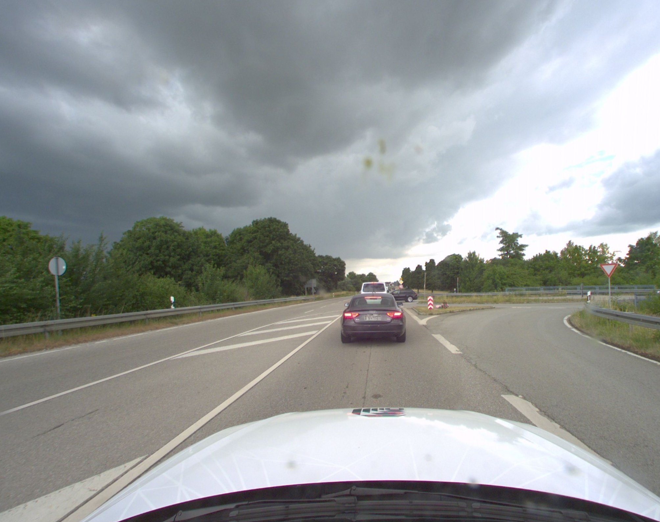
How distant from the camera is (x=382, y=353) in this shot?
7298 millimetres

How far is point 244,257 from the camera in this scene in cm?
4492

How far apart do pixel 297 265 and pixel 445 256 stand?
39720mm

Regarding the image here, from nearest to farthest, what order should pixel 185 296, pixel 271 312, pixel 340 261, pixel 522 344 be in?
1. pixel 522 344
2. pixel 185 296
3. pixel 271 312
4. pixel 340 261

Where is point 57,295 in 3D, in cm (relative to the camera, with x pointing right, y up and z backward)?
(-872, -117, -1168)

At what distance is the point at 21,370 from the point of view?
734 cm

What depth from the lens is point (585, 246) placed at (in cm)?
4986

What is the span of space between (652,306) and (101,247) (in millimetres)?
28763

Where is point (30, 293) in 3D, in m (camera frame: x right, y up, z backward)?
(-8.82, -1.03, -10.85)

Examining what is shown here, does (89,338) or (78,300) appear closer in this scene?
(89,338)

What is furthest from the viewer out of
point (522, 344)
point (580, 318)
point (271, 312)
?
point (271, 312)

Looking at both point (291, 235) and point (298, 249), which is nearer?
point (298, 249)

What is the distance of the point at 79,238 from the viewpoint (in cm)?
1405

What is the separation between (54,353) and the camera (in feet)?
29.8

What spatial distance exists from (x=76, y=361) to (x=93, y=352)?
1.14 meters

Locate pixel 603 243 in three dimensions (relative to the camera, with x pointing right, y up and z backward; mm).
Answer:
(50249, 3322, -52530)

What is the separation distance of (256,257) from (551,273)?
161ft

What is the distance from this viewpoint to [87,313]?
14066 millimetres

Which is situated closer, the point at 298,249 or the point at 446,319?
the point at 446,319

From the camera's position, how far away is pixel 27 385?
5.97 meters

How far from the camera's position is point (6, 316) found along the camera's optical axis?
1110 centimetres

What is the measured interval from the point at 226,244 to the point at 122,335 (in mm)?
41790

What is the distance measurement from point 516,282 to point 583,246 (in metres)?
21.9
